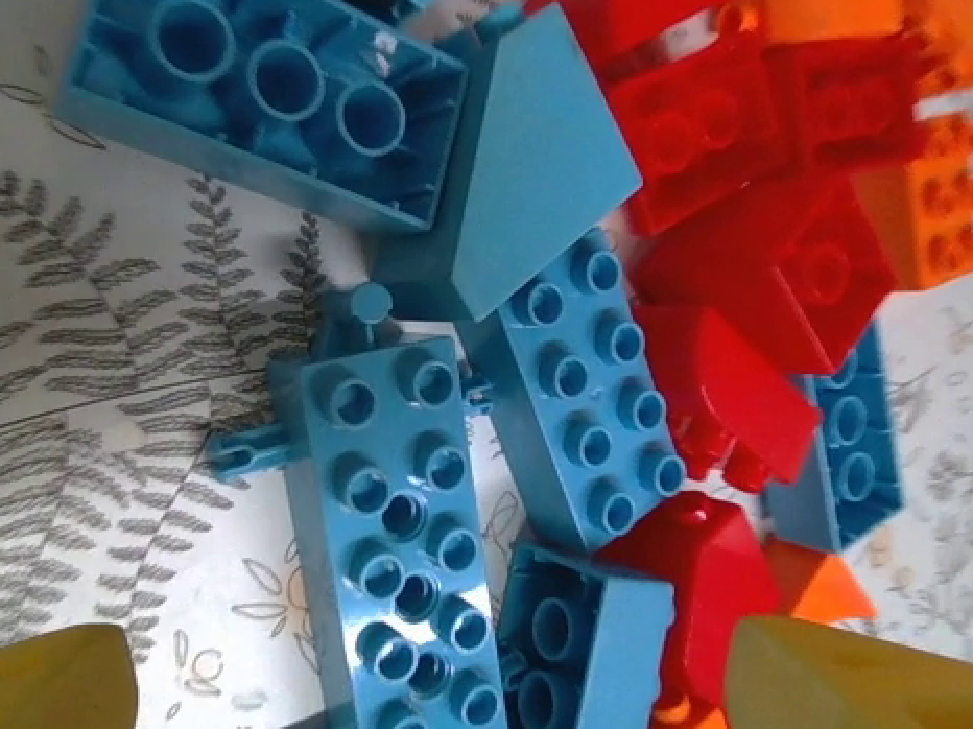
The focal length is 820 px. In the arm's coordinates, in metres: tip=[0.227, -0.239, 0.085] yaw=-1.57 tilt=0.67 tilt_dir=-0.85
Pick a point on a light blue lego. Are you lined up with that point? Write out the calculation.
Light blue lego: at (234, 74)
Going straight down, the gripper lands at: (239, 531)
Gap right in the picture ≈ -0.006 m
Gap up in the picture ≈ 0.080 m
Picture right, in the arm's axes = (cos(yaw), sin(yaw)) = (cos(-1.57), sin(-1.57)) = (0.001, -1.000)
Picture up, in the arm's axes = (-sin(yaw), cos(yaw)) = (1.000, 0.001)
Move = gap right * picture right + gap up * picture up = -0.006 * (0.001, -1.000) + 0.080 * (1.000, 0.001) = (0.080, 0.006) m
Target = tip + move = (0.227, -0.239) + (0.080, 0.006) = (0.307, -0.233) m
Distance to move = sqrt(0.080^2 + 0.006^2) = 0.080 m
Lined up (within 0.02 m)? 0.080 >= 0.02, so no
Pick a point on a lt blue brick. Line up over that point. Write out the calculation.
Lt blue brick: at (579, 408)
Going straight down, the gripper lands at: (239, 531)
Gap right in the picture ≈ 0.068 m
Gap up in the picture ≈ 0.021 m
Picture right, in the arm's axes = (cos(yaw), sin(yaw)) = (cos(-1.57), sin(-1.57)) = (0.001, -1.000)
Picture up, in the arm's axes = (-sin(yaw), cos(yaw)) = (1.000, 0.001)
Move = gap right * picture right + gap up * picture up = 0.068 * (0.001, -1.000) + 0.021 * (1.000, 0.001) = (0.021, -0.068) m
Target = tip + move = (0.227, -0.239) + (0.021, -0.068) = (0.248, -0.307) m
Distance to move = sqrt(0.021^2 + (-0.068)^2) = 0.071 m
Already lined up (within 0.02 m)? 0.071 >= 0.02, so no
